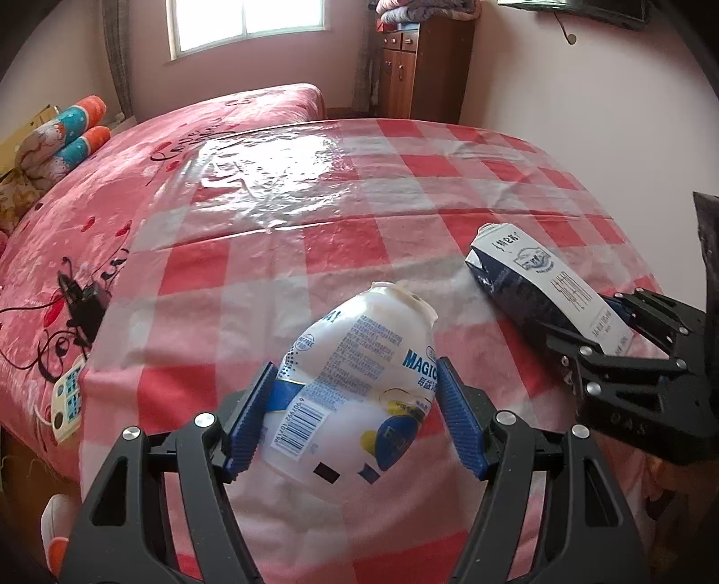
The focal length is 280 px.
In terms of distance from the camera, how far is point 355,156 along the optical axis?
0.281 meters

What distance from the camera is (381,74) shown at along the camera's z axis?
1663 mm

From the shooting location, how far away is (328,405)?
0.089 meters

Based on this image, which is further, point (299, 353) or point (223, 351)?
point (223, 351)

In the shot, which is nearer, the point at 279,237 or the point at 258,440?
the point at 258,440

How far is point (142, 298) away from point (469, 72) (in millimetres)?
1700

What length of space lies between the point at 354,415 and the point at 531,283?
0.129 meters

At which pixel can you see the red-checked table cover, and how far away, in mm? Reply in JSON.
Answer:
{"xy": [342, 234], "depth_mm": 203}

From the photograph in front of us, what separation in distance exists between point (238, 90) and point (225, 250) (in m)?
2.577

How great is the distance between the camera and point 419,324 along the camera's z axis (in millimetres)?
113

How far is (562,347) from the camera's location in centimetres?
11.7

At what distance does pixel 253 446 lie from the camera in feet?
0.257

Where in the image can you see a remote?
(68, 400)

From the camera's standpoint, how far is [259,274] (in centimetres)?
17.8

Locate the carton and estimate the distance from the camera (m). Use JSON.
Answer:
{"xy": [544, 288], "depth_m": 0.139}

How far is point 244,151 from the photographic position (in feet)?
0.971

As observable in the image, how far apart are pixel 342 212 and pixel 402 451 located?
182 mm

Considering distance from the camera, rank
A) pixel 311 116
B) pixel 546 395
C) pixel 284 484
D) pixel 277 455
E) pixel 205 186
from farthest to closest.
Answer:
pixel 311 116, pixel 205 186, pixel 546 395, pixel 284 484, pixel 277 455

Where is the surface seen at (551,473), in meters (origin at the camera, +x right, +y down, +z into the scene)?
(0.060, 0.055, 0.054)

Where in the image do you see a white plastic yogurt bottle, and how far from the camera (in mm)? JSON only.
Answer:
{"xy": [355, 373], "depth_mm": 99}

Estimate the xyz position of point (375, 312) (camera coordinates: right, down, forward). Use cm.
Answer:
(0.8, 0.8, 11.1)
